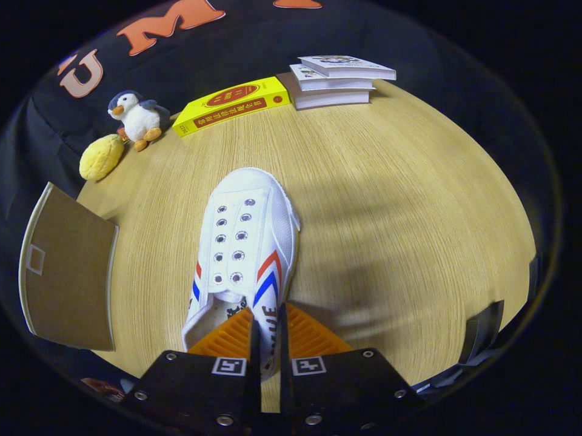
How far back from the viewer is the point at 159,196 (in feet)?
0.90

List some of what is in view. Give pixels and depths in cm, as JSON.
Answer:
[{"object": "bench", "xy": [390, 200], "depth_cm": 20.5}, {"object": "white canvas shoe", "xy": [247, 242], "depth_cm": 14.8}, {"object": "yellow book", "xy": [231, 104], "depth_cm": 33.7}, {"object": "penguin plush", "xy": [137, 118], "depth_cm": 34.0}]

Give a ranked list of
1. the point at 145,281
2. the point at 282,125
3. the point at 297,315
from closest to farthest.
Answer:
the point at 297,315, the point at 145,281, the point at 282,125

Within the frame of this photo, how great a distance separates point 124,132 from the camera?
0.37 meters

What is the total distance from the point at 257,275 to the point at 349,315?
0.10 m

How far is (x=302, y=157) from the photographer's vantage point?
0.26m

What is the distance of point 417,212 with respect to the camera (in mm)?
192

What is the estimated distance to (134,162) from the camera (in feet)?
1.23

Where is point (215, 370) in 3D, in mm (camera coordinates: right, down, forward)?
(-29, 73, 54)

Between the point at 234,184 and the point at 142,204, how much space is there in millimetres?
217

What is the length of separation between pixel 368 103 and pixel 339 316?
1.415 ft

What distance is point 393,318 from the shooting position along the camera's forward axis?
0.14 m

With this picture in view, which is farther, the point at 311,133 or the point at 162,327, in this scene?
the point at 311,133

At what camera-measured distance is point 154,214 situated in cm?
25.4

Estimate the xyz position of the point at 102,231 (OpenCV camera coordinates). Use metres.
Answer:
(-0.301, 0.021, 0.213)

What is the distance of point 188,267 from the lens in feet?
0.65

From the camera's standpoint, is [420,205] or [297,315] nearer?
[297,315]

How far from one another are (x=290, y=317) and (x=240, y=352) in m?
0.05
